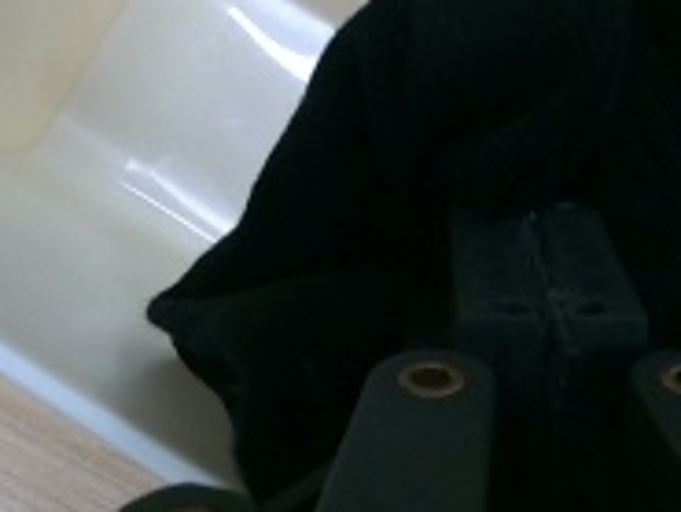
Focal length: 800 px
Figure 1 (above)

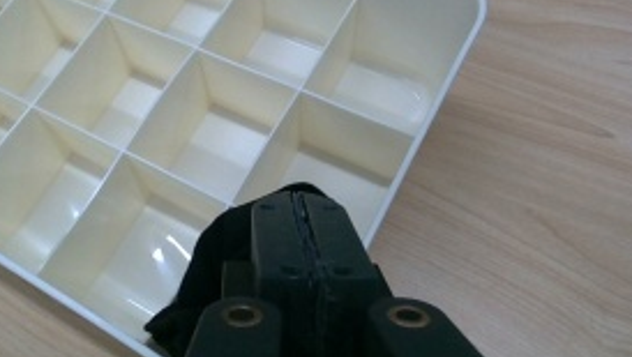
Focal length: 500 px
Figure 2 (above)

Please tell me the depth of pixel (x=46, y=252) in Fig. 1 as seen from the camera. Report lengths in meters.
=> Roughly 0.123 meters
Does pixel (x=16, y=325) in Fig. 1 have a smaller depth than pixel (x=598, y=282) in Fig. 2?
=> Yes
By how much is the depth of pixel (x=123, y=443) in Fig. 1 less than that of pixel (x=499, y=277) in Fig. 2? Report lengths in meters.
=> 0.160 meters
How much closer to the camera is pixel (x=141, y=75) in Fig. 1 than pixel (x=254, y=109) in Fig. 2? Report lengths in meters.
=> 0.101 meters
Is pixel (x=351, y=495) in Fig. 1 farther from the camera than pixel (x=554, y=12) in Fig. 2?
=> No
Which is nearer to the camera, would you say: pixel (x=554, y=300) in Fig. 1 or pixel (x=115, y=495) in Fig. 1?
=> Pixel (x=554, y=300) in Fig. 1
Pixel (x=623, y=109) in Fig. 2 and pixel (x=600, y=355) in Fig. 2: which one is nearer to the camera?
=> Pixel (x=600, y=355) in Fig. 2
